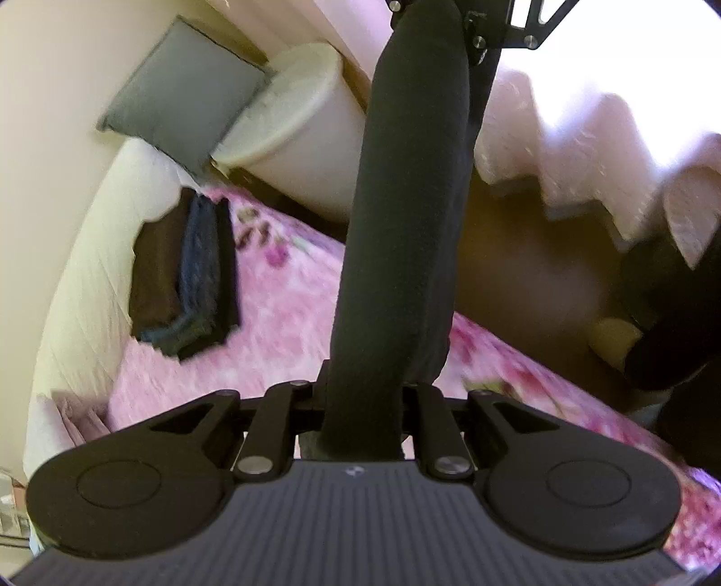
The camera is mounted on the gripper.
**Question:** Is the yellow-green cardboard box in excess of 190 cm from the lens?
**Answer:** Not in the image

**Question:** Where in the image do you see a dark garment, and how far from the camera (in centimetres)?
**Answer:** x=406, y=217, 9.3 cm

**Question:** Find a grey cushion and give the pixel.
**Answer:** x=180, y=90

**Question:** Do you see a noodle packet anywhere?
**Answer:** Nope

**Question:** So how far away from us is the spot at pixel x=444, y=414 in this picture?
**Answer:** 7.9 cm

